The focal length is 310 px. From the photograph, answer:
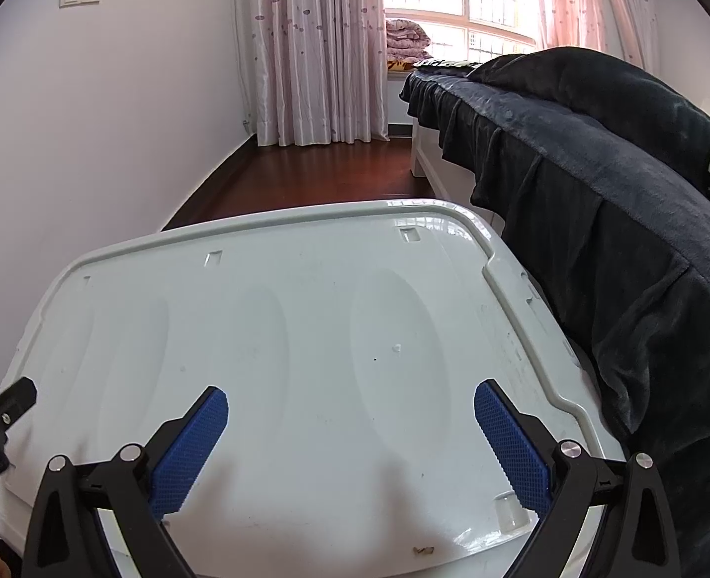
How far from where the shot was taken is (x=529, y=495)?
0.059 meters

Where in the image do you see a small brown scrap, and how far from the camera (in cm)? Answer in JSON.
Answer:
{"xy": [423, 550], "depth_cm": 12.2}

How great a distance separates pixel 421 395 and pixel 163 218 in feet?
3.638

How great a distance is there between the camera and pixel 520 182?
352mm

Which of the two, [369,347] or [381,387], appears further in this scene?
[369,347]

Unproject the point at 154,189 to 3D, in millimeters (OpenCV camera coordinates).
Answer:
(-703, -357, 868)

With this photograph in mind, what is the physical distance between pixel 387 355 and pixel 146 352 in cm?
21.8

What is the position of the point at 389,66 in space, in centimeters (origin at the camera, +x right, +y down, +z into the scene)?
(21.4, -136.7, 150.5)

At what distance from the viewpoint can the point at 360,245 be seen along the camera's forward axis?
1.082 ft

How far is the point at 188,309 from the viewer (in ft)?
0.885

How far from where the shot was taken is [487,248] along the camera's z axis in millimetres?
317

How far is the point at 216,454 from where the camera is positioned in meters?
0.170

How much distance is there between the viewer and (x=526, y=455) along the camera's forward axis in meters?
0.065

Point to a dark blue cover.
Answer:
(622, 215)

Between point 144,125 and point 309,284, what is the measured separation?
3.208ft

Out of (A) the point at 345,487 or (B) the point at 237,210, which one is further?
(B) the point at 237,210

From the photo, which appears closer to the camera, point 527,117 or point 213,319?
point 213,319

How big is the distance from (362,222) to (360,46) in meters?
1.629

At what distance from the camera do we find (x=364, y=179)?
1371mm

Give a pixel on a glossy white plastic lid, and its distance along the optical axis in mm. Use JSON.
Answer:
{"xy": [298, 355], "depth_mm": 232}
